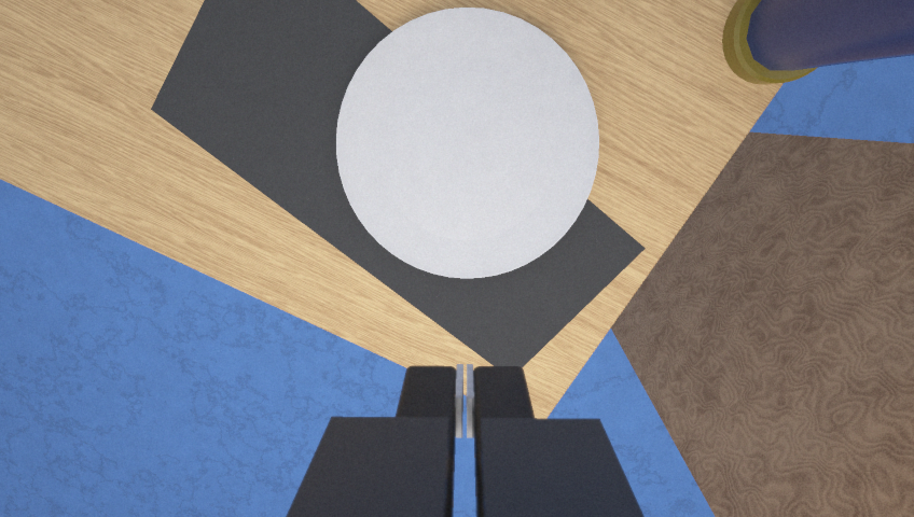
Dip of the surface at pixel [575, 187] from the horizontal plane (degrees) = 21 degrees
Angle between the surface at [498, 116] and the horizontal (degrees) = 0 degrees
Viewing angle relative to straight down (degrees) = 19 degrees
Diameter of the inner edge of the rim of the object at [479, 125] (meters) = 0.255 meters
